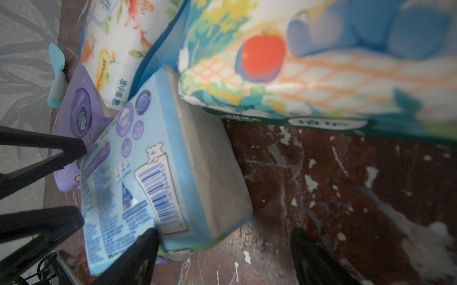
**As the camera sees it, on which side, left or right, is the blue-white pack located at (162, 176) free to be touched without a sideways swipe also catching the purple pack located at (81, 121)?**
right

**Using a heat-style depth colormap where near is light and far is dark, would the blue-white pack located at (162, 176) or the purple pack located at (81, 121) be the lighter patch? Answer the blue-white pack located at (162, 176) or the purple pack located at (81, 121).**
the blue-white pack

**To carry something from the purple pack located at (81, 121) over to the blue-white pack located at (162, 176), which direction in the camera image does the arm travel, left or right?**
right

**A robot reported the purple pack located at (81, 121) as the less distant object compared with the blue-white pack located at (162, 176). Was that report accurate?**
no

